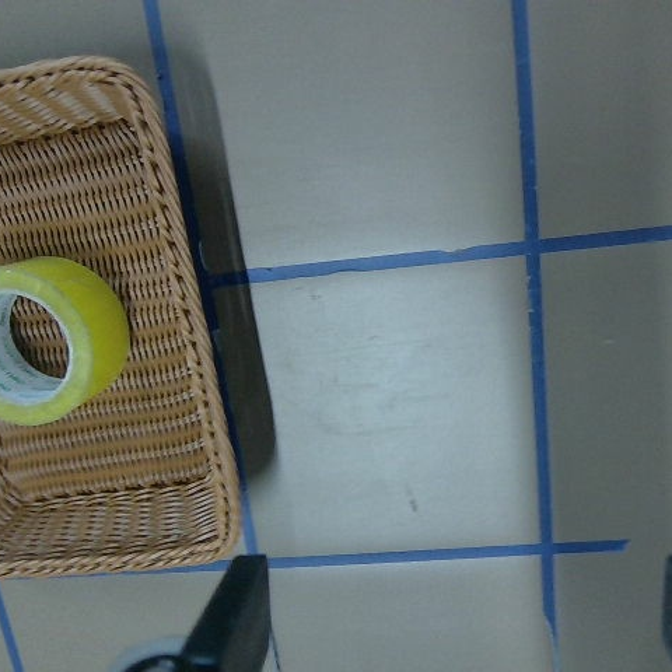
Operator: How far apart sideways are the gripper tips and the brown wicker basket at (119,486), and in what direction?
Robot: Should be 246 mm left.
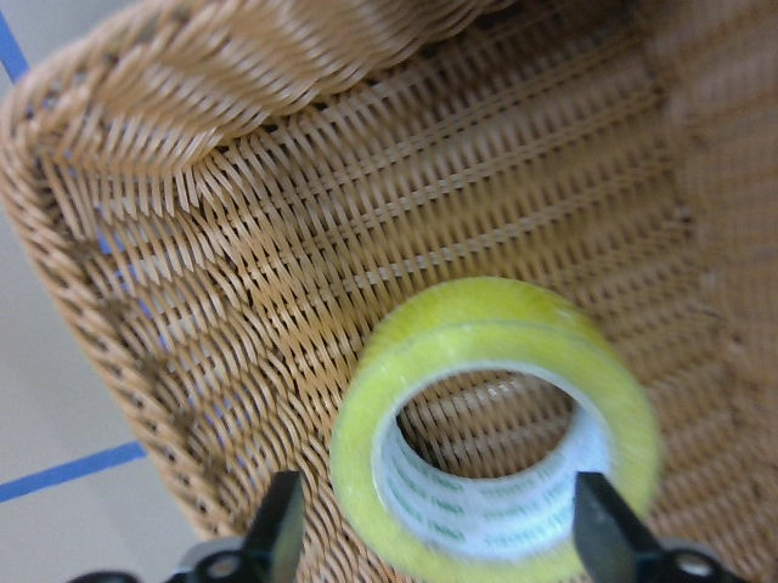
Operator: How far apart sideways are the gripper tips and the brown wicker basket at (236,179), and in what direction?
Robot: Should be 75 mm left.
